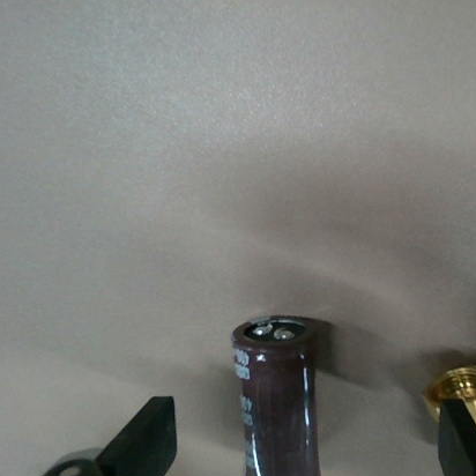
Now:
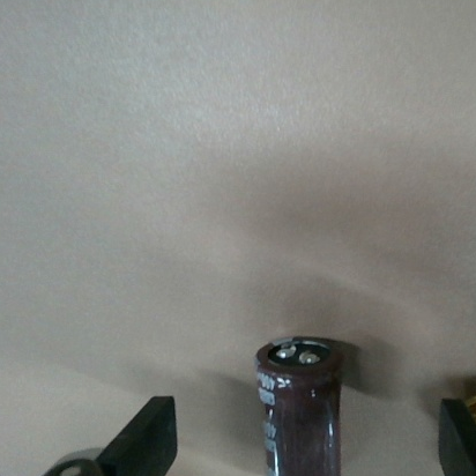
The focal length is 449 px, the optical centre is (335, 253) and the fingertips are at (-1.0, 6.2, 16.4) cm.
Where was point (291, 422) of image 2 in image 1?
[266, 396]
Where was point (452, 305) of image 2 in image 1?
[426, 283]
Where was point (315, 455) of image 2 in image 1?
[291, 428]
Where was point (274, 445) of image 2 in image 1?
[250, 418]
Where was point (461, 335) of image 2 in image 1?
[435, 311]
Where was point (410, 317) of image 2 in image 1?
[385, 294]
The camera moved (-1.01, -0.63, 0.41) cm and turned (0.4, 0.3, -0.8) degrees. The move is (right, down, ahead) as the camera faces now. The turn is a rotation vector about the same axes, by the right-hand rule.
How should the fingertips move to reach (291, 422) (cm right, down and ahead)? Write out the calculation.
In image 1: (266, 396)
Lens distortion: small
Without the rotation = (266, 396) rotated by (-0.4, -0.3, 0.8) degrees = (261, 399)
Parallax in x = 261 - 291 = -30 px
Pixels from centre = 261 - 335 = -74 px
Depth = (focal length * move right - pixels from centre * move ahead) / parallax = (449 * (-1.01) - (-74) * 0.41) / (-30) = (-453.49 - (-30.34)) / (-30) = -423.15 / (-30) = 14.1 cm
Right of the camera = (x - centre x) * depth / focal length = (291 - 335) * 14.1 / 449 = -1.4 cm
Down from the camera = (y - centre y) * depth / focal length = (422 - 253) * 14.1 / 449 = 5.3 cm
Offset = (right, down, depth) - fingertips = (-1.4, 5.3, 14.1) - (-1.0, 6.2, 16.4) = (-0.4, -0.9, -2.3) cm
If I closed now, would that point be between the fingertips? maybe
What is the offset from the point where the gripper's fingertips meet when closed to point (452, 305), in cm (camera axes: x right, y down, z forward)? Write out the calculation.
In image 1: (426, 283)
Lens distortion: small
Without the rotation = (426, 283) rotated by (-0.4, -0.3, 0.8) degrees = (423, 287)
Parallax in x = 423 - 452 = -29 px
Pixels from centre = 423 - 335 = 88 px
Depth = (focal length * move right - pixels from centre * move ahead) / parallax = (449 * (-1.01) - 88 * 0.41) / (-29) = (-453.49 - 36.08) / (-29) = -489.57 / (-29) = 16.9 cm
Right of the camera = (x - centre x) * depth / focal length = (452 - 335) * 16.9 / 449 = 4.4 cm
Down from the camera = (y - centre y) * depth / focal length = (305 - 253) * 16.9 / 449 = 2.0 cm
Offset = (right, down, depth) - fingertips = (4.4, 2.0, 16.9) - (-1.0, 6.2, 16.4) = (5.4, -4.2, 0.5) cm
If I closed now, would that point be between the fingertips? no
